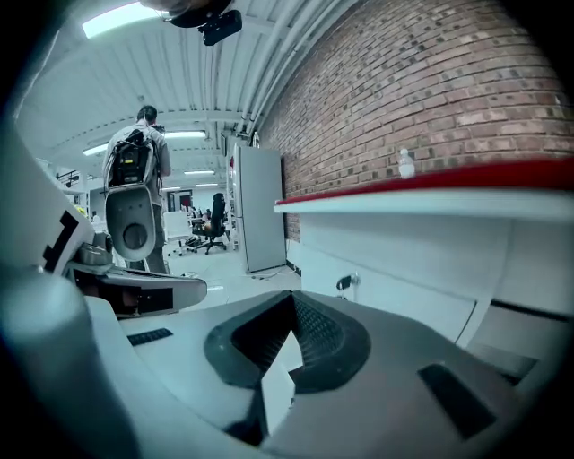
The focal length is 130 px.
Point (272, 217) — depth? Report lengths in metres. Roughly is fine.
Answer: About 1.6 metres from the camera.
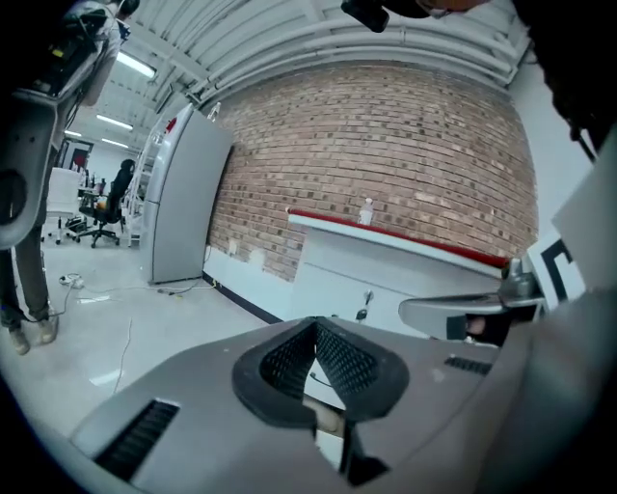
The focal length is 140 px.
Point (331, 280) — depth? Report lengths in metres. Roughly is fine.
Answer: About 0.3 metres from the camera.
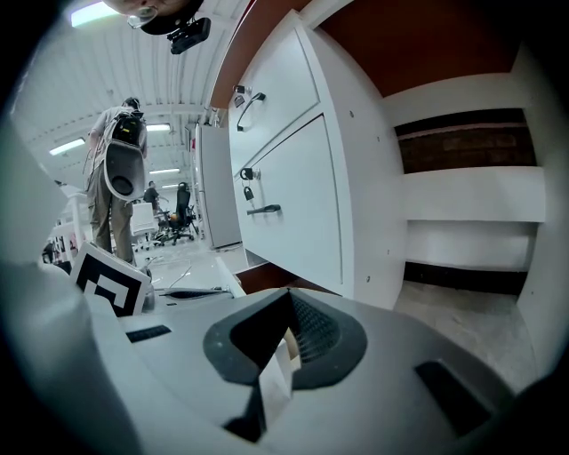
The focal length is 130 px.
Point (352, 188) — depth? Report lengths in metres. Roughly is fine.
Answer: About 0.1 metres from the camera.
